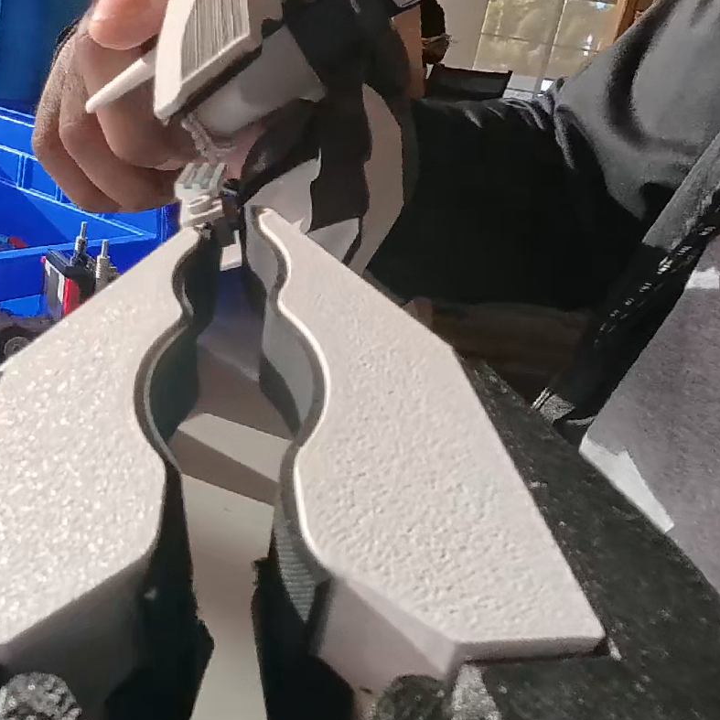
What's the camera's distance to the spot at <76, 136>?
9.1 inches
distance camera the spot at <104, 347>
3.7 inches
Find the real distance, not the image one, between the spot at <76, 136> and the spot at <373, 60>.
4.0 inches
